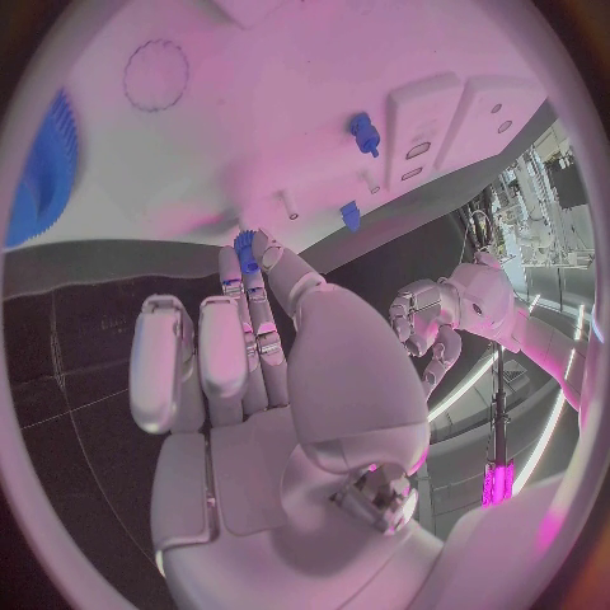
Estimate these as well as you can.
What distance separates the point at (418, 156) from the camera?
about 11.0 centimeters
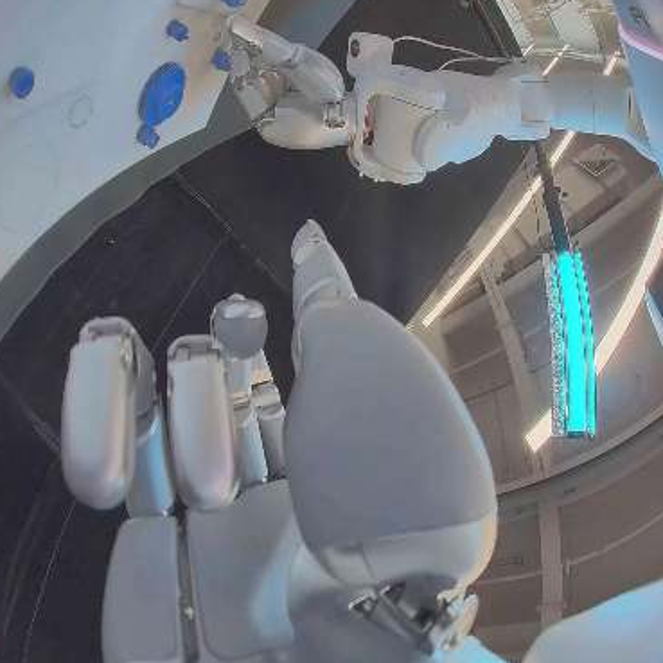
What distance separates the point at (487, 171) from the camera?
about 108.5 centimeters
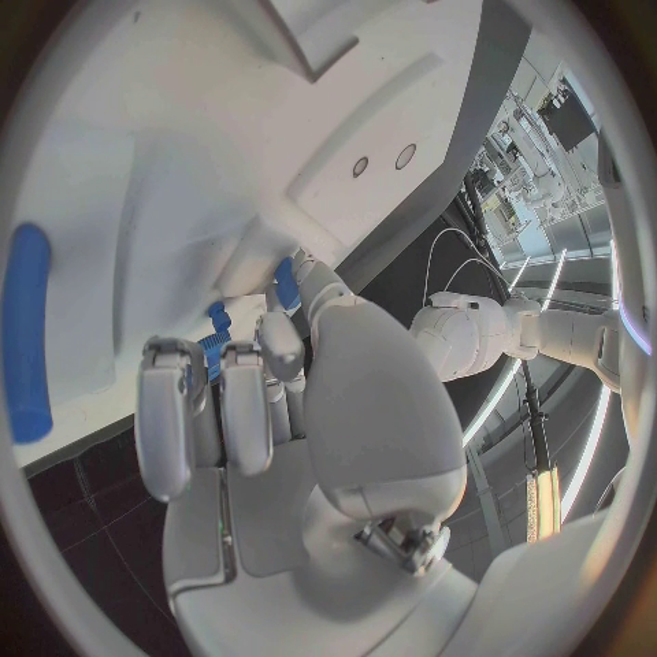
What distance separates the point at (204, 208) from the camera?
about 6.4 centimeters
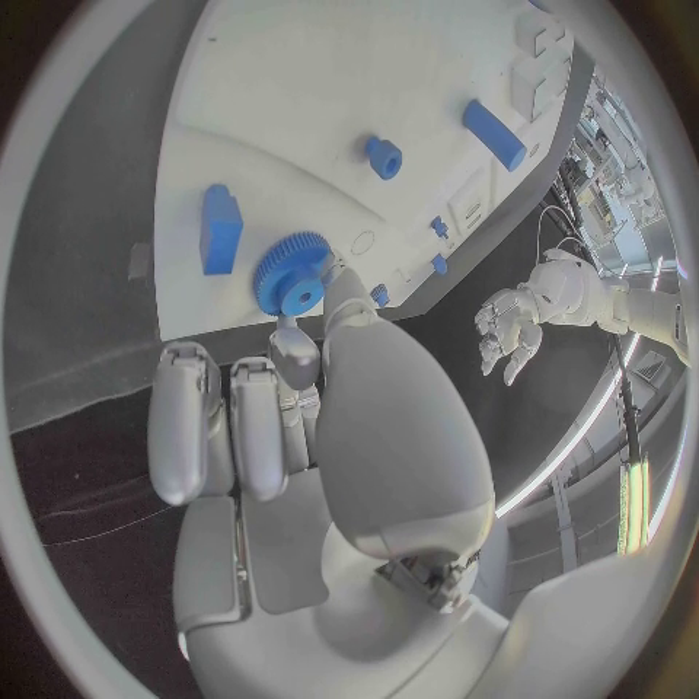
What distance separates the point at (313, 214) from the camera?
about 10.9 centimeters
